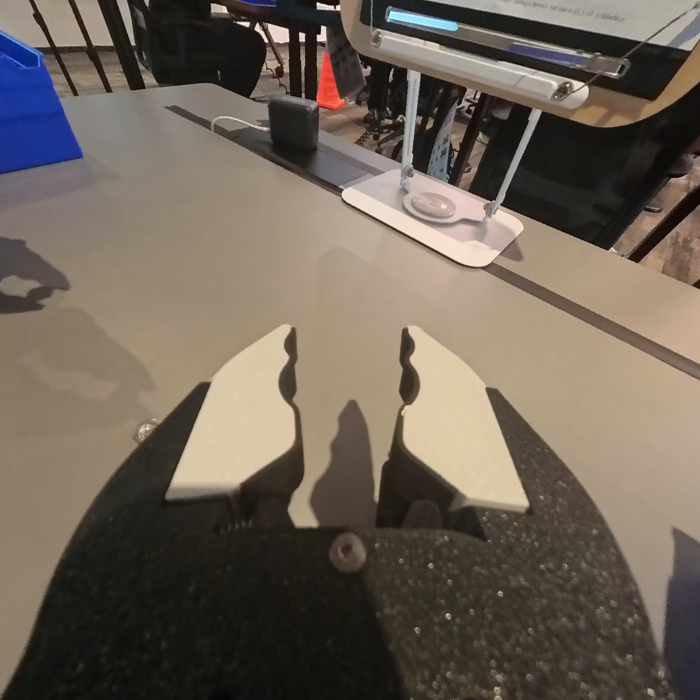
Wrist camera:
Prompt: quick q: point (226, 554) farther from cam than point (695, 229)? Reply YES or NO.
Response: NO

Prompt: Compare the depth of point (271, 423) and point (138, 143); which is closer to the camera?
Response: Point (271, 423) and point (138, 143) differ in depth, and the closer of them is point (271, 423).

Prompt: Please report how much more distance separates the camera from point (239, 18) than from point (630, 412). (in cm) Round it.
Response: The extra depth of point (239, 18) over point (630, 412) is 270 centimetres.

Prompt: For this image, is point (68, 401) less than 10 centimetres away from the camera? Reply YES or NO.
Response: NO

